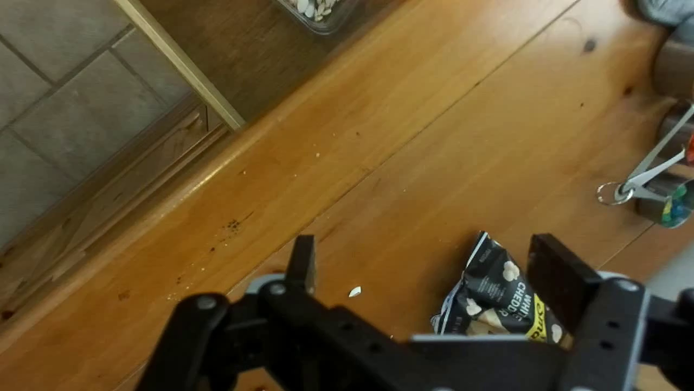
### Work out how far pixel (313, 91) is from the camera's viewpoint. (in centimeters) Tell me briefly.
Roughly 28.3 cm.

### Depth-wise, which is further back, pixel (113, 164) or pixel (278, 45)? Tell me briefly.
Probably pixel (113, 164).

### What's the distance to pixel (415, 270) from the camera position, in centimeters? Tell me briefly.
Roughly 38.0 cm.

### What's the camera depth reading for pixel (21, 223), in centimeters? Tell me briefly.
Maybe 104.8 cm.

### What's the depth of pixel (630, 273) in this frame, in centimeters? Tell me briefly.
Somewhere near 50.5 cm.

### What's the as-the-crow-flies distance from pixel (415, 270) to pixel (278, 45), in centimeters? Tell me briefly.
My estimate is 32.2 cm.

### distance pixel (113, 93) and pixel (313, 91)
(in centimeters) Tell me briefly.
They're about 92.4 cm apart.

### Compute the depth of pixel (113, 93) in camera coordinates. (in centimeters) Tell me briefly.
I'd say 99.1 cm.

